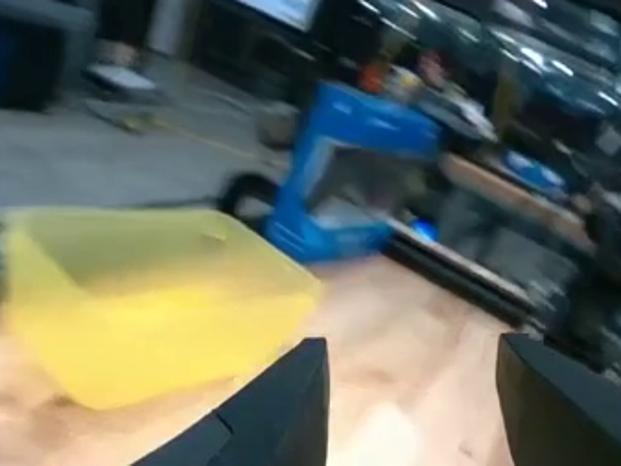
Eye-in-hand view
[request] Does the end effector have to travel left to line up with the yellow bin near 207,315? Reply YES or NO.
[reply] YES
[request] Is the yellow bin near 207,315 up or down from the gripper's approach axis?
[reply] Move down.
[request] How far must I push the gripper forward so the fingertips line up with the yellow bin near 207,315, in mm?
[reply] About 221 mm, forward only.
